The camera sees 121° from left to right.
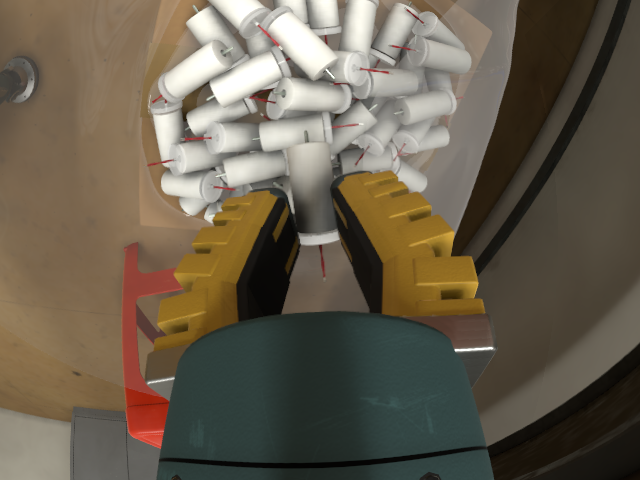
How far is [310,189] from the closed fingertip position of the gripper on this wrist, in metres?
0.015

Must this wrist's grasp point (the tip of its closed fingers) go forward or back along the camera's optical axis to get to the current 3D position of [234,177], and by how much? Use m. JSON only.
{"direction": "forward", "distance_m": 0.053}

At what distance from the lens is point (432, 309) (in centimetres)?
6.1

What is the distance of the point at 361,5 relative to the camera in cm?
13.6

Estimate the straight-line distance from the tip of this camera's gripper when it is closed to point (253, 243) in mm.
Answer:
31

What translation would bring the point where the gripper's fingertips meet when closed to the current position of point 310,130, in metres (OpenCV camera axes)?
(-0.003, -0.057, 0.046)

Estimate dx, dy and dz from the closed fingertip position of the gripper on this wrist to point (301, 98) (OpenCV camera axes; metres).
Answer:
(-0.008, -0.069, 0.028)

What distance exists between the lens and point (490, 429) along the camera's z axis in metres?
0.846

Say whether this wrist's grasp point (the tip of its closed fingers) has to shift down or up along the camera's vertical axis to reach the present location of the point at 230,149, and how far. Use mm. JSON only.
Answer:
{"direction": "up", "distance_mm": 49}

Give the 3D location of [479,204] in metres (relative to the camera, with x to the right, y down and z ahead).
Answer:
(0.552, -0.123, 0.946)

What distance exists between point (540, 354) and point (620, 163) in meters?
0.635

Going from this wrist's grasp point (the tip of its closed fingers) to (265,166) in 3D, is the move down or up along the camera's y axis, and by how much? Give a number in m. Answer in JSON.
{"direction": "up", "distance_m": 0.039}

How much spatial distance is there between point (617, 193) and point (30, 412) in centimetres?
333.5

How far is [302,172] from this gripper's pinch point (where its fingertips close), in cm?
2.3

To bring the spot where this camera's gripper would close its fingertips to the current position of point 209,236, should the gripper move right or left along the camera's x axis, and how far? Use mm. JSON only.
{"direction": "left", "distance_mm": 35}

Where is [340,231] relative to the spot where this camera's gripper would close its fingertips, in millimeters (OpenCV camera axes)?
(10, 1, 2)

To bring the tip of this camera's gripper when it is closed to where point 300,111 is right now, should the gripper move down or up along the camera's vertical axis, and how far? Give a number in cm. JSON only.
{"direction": "up", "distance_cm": 7.2}

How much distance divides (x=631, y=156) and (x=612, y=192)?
0.410ft

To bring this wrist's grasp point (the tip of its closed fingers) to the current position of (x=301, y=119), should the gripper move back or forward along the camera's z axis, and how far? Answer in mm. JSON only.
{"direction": "forward", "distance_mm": 46}

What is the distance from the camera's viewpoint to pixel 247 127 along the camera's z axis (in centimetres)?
17.2
